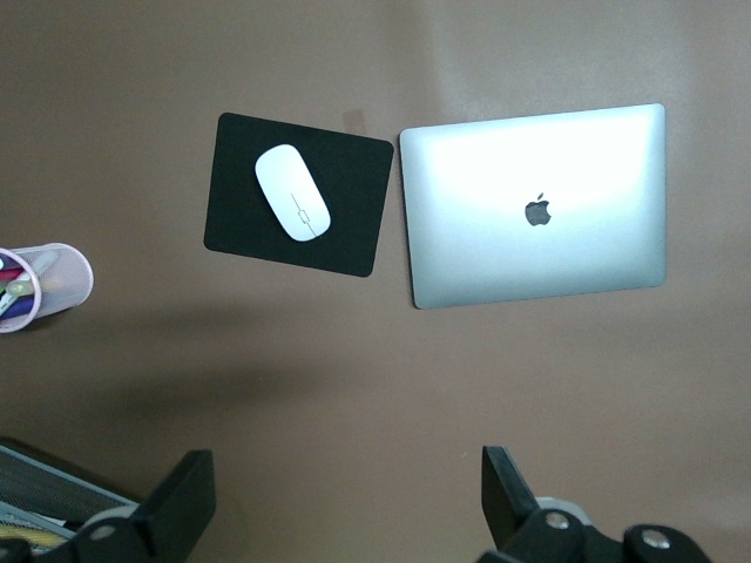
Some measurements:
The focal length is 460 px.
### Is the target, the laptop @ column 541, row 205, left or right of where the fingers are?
Right

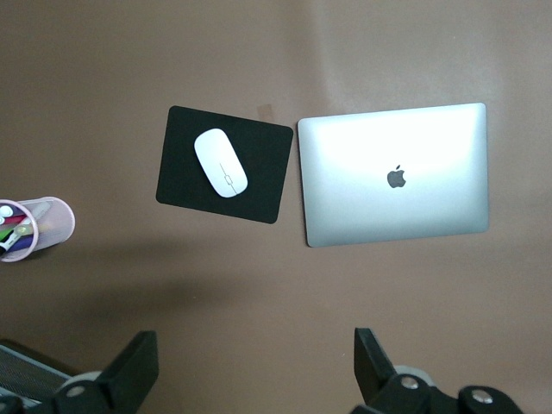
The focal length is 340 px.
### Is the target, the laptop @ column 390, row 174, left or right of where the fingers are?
Right

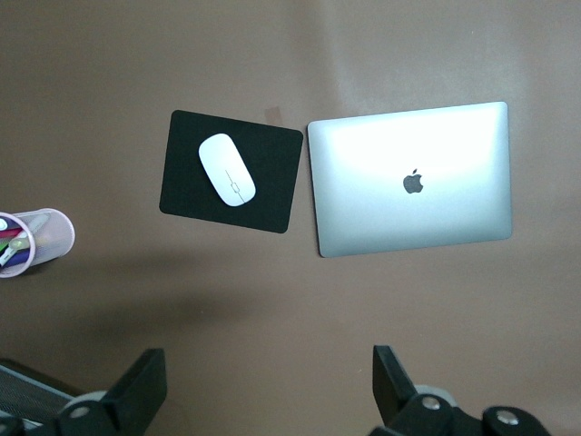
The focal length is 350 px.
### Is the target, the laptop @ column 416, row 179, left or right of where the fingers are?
Right

